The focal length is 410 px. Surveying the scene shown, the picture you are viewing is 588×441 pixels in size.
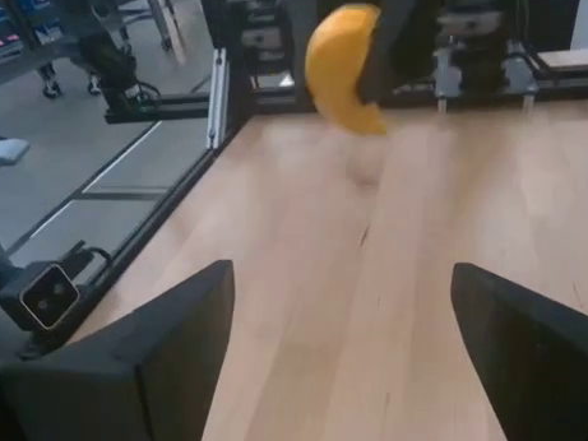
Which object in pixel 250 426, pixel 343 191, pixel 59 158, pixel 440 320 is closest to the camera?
pixel 250 426

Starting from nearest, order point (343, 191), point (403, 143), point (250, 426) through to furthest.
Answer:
1. point (250, 426)
2. point (343, 191)
3. point (403, 143)

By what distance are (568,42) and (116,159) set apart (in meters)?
2.771

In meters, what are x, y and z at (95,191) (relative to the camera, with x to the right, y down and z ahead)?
(-1.193, -0.173, 2.508)

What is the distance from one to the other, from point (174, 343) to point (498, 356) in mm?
65

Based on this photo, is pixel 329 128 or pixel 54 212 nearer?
pixel 329 128

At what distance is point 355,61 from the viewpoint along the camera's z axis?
0.248 metres

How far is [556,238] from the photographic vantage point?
0.338 meters

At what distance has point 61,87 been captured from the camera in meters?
4.341

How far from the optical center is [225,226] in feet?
1.472

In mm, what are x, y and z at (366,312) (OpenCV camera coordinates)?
(57, 72, 319)

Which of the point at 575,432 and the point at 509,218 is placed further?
the point at 509,218

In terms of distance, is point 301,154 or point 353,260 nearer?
point 353,260

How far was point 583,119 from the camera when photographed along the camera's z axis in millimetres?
477

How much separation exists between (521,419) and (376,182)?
390 millimetres

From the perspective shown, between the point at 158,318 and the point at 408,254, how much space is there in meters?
0.312

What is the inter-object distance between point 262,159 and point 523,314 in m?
0.496

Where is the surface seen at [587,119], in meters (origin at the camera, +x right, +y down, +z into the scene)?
(0.347, -0.120, 0.476)

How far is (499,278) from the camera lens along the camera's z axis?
3.65 inches

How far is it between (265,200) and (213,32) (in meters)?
0.301

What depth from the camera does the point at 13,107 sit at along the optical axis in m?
4.229

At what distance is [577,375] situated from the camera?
6.3 cm

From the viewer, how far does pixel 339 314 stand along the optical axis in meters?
0.323
